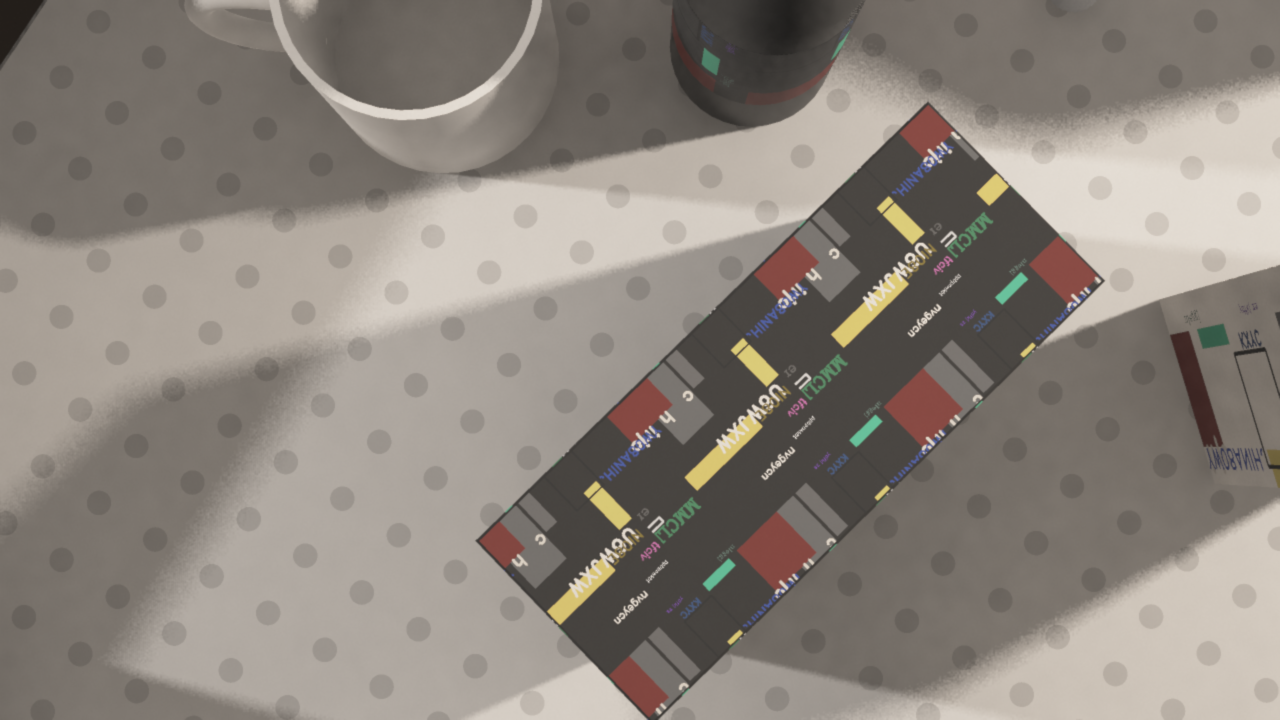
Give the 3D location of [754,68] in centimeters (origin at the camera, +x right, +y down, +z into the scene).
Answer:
(3.6, -9.1, 53.1)

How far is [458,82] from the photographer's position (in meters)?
0.623

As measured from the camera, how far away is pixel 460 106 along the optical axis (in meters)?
0.524

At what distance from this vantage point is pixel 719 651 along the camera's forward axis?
419mm

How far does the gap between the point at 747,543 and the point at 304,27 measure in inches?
9.99

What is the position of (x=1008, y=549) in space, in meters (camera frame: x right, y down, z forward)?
(0.134, 0.069, 0.618)

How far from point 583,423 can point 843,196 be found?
0.218 m

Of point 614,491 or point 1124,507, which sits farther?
point 1124,507

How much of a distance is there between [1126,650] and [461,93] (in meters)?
0.315

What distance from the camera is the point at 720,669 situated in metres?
0.616

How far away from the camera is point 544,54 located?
56.6 cm

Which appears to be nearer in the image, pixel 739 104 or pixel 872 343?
pixel 872 343

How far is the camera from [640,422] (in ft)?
1.384

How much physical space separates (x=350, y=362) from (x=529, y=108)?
0.377ft

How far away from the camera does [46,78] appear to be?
627 millimetres

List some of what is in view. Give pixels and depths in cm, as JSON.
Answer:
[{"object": "box", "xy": [789, 412], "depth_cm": 42.2}]

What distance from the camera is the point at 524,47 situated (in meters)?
0.524

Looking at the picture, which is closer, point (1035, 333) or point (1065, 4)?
point (1035, 333)
